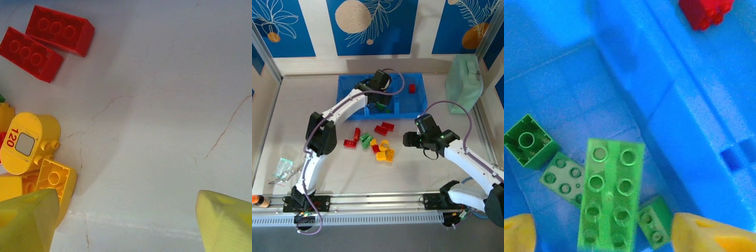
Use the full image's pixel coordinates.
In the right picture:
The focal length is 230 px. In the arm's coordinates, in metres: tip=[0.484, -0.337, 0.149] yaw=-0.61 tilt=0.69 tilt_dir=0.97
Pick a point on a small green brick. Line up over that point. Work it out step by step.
Small green brick: at (655, 219)
Where the gripper would land: (603, 220)
Error right in the image ≈ 0.039 m
Error up in the image ≈ -0.006 m
Image right, in the arm's axes = (cos(yaw), sin(yaw)) = (cos(-0.61), sin(-0.61)) = (0.820, -0.573)
Image up, in the arm's axes = (-sin(yaw), cos(yaw)) = (0.573, 0.820)
Move = error right × image right + error up × image up = 0.039 × (0.820, -0.573) + (-0.006) × (0.573, 0.820) = (0.029, -0.027) m
Target = tip + move = (0.484, -0.337) + (0.029, -0.027) = (0.513, -0.364) m
Length of the move = √(0.029² + (-0.027)²) = 0.040 m
Lined up to begin with (within 0.02 m)? 0.040 ≥ 0.02, so no
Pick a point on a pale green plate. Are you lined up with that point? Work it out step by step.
Pale green plate: at (563, 177)
Where the gripper would land: (603, 220)
Error right in the image ≈ -0.034 m
Error up in the image ≈ 0.028 m
Image right, in the arm's axes = (cos(yaw), sin(yaw)) = (cos(-0.61), sin(-0.61)) = (0.820, -0.573)
Image up, in the arm's axes = (-sin(yaw), cos(yaw)) = (0.573, 0.820)
Move = error right × image right + error up × image up = -0.034 × (0.820, -0.573) + 0.028 × (0.573, 0.820) = (-0.012, 0.042) m
Target = tip + move = (0.484, -0.337) + (-0.012, 0.042) = (0.472, -0.295) m
Length of the move = √((-0.012)² + 0.042²) = 0.044 m
Lined up (within 0.02 m)? 0.044 ≥ 0.02, so no
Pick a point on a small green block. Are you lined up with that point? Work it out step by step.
Small green block: at (528, 141)
Where the gripper would land: (603, 220)
Error right in the image ≈ -0.062 m
Error up in the image ≈ 0.058 m
Image right, in the arm's axes = (cos(yaw), sin(yaw)) = (cos(-0.61), sin(-0.61)) = (0.820, -0.573)
Image up, in the arm's axes = (-sin(yaw), cos(yaw)) = (0.573, 0.820)
Move = error right × image right + error up × image up = -0.062 × (0.820, -0.573) + 0.058 × (0.573, 0.820) = (-0.018, 0.083) m
Target = tip + move = (0.484, -0.337) + (-0.018, 0.083) = (0.466, -0.254) m
Length of the move = √((-0.018)² + 0.083²) = 0.085 m
Lined up (within 0.02 m)? 0.085 ≥ 0.02, so no
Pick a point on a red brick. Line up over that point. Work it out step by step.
Red brick: at (705, 10)
Where the gripper would land: (603, 220)
Error right in the image ≈ 0.098 m
Error up in the image ≈ 0.181 m
Image right, in the arm's axes = (cos(yaw), sin(yaw)) = (cos(-0.61), sin(-0.61)) = (0.820, -0.573)
Image up, in the arm's axes = (-sin(yaw), cos(yaw)) = (0.573, 0.820)
Move = error right × image right + error up × image up = 0.098 × (0.820, -0.573) + 0.181 × (0.573, 0.820) = (0.184, 0.092) m
Target = tip + move = (0.484, -0.337) + (0.184, 0.092) = (0.668, -0.245) m
Length of the move = √(0.184² + 0.092²) = 0.206 m
Lined up to begin with (within 0.02 m)? 0.206 ≥ 0.02, so no
